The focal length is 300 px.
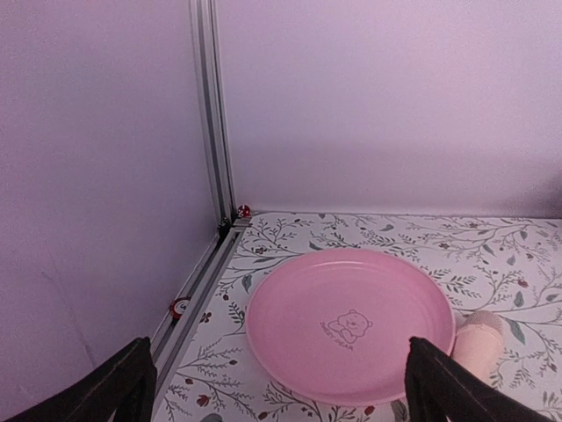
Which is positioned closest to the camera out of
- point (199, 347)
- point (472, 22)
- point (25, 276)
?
point (25, 276)

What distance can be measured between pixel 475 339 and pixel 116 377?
0.249 m

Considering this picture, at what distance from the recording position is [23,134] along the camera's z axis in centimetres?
15.8

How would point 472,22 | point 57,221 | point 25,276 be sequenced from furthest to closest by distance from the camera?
1. point 472,22
2. point 57,221
3. point 25,276

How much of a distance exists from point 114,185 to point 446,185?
493mm

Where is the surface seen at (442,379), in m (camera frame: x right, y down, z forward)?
(0.047, 0.049, 0.067)

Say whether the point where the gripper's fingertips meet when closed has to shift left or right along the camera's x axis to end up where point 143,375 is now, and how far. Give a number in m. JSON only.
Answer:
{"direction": "left", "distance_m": 0.046}

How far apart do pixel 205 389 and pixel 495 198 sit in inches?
21.35

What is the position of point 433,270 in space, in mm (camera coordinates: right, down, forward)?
(195, 79, 337)

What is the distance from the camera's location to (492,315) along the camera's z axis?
209 millimetres

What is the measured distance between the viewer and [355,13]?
371 mm

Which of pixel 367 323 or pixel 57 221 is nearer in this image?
pixel 57 221

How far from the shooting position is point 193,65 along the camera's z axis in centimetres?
41.3

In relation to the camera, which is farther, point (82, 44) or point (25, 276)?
point (82, 44)

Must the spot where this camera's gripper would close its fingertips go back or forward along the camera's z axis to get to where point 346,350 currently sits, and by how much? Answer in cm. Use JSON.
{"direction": "forward", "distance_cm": 15.3}

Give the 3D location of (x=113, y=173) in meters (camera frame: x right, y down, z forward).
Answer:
(-0.165, -0.034, 0.268)

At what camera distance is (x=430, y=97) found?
0.404 meters

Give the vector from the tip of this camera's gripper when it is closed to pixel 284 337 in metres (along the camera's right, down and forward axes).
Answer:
(0.005, 0.071, 0.171)

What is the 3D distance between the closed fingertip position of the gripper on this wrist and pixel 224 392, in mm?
171

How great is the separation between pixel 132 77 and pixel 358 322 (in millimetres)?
348

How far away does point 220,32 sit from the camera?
41.7cm

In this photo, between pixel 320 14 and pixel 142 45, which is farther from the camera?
pixel 320 14

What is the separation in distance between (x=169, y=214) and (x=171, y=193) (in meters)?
0.027

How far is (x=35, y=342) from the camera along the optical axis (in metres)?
0.162

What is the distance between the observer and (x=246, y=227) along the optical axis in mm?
495

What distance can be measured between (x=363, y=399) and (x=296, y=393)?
0.183ft

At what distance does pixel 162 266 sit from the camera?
36.3cm
